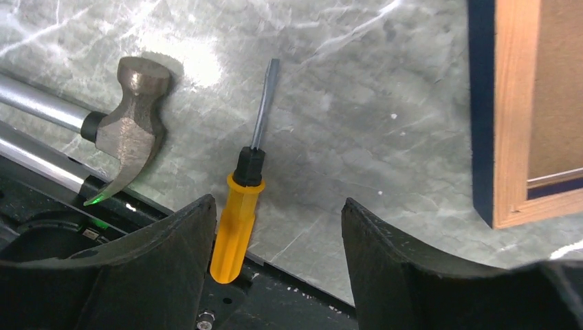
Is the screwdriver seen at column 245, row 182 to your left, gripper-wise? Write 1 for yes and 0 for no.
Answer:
1
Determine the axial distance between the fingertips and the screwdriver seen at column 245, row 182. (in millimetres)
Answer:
approx. 6 mm
